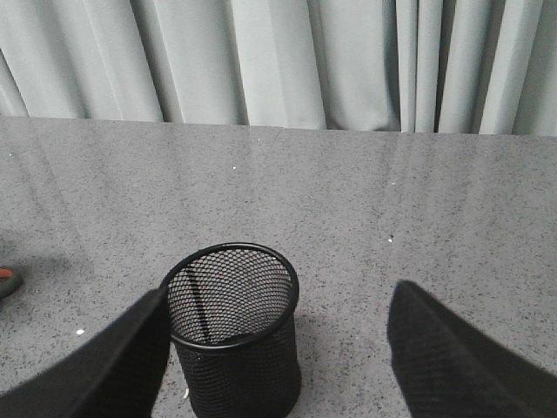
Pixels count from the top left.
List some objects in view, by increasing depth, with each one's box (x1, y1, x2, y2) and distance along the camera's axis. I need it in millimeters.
- black mesh pen holder: [164, 243, 301, 418], 329 mm
- white curtain: [0, 0, 557, 135], 633 mm

